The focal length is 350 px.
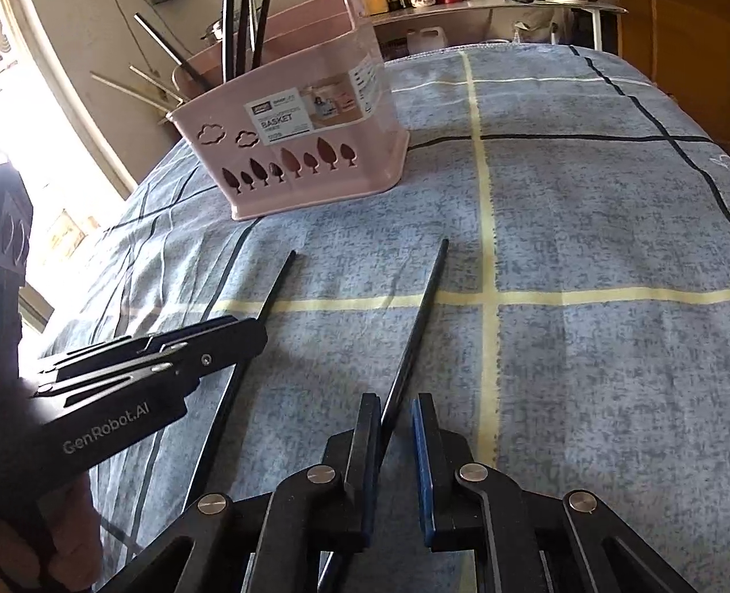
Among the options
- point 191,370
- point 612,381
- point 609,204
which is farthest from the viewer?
point 609,204

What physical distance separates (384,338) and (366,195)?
0.120 meters

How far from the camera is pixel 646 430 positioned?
0.304ft

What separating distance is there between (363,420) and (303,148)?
0.187 meters

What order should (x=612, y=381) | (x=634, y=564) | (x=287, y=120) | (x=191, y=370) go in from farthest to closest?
(x=287, y=120), (x=191, y=370), (x=612, y=381), (x=634, y=564)

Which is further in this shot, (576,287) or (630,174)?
(630,174)

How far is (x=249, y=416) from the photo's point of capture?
0.513 feet

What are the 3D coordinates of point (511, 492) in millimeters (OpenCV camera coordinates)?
(32, 43, 65)

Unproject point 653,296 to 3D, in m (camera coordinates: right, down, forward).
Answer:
(0.129, -0.002, 0.120)

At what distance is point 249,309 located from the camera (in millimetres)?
202

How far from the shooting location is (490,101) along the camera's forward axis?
0.914 ft

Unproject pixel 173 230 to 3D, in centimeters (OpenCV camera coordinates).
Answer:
(-19.1, -6.8, 31.2)

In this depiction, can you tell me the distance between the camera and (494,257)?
165 mm

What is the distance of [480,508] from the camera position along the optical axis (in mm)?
65

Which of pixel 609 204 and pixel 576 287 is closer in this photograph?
pixel 576 287

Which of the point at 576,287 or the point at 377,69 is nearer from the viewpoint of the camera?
the point at 576,287

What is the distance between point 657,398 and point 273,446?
0.162m

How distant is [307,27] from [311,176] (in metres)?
0.110

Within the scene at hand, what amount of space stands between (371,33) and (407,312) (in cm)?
20.2

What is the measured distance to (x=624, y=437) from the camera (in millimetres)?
95

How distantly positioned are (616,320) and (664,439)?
5.5cm

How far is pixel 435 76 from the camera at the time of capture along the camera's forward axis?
0.369 m

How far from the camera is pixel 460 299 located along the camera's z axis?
156mm
